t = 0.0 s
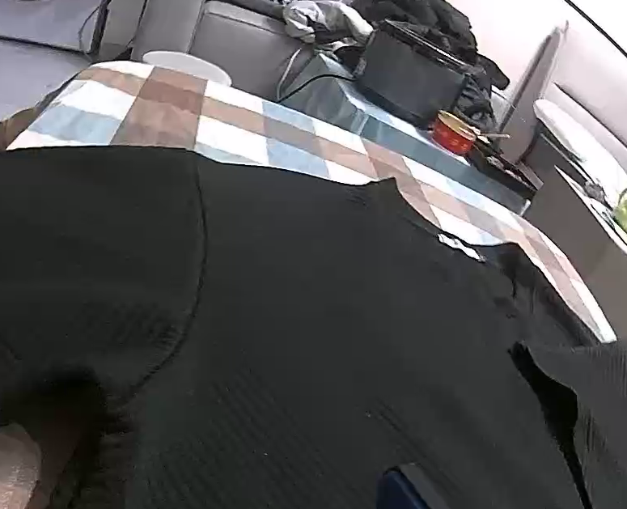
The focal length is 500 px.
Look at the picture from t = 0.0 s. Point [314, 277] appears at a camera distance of 13.2 inches.
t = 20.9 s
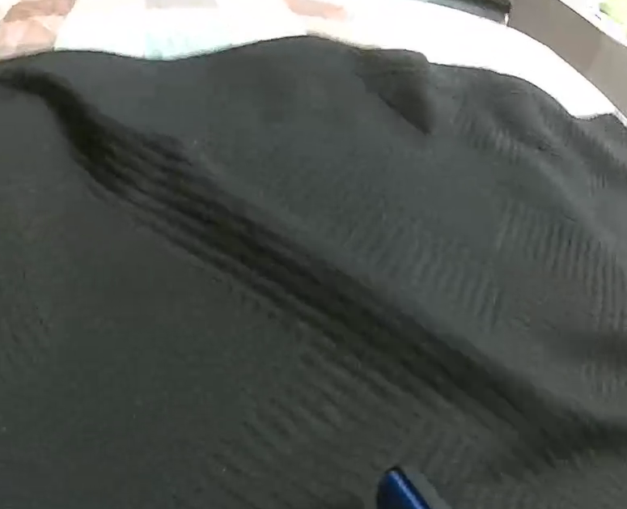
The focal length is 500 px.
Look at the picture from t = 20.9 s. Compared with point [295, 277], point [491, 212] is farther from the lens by 2.5 inches.
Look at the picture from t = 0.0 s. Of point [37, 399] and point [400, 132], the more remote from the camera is point [400, 132].
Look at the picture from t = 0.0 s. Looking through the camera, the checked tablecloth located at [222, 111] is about 21.6 inches away.
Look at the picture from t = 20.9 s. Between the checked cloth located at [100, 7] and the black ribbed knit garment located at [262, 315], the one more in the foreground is the black ribbed knit garment.
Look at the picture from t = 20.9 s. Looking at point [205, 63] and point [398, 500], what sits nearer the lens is point [398, 500].
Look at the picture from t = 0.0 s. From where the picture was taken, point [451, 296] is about 15.9 inches away.
